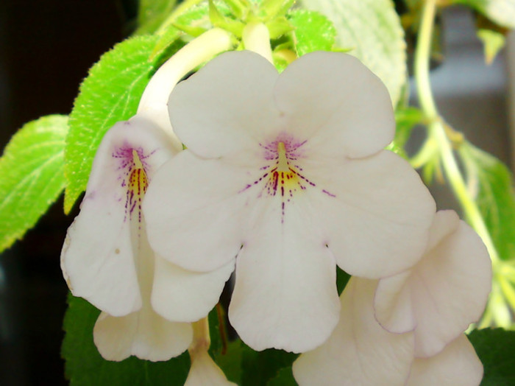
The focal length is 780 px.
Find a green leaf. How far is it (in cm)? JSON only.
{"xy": [104, 106], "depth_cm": 11.5}
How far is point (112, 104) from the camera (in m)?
0.116
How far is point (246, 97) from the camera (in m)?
0.088
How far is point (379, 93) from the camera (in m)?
0.087
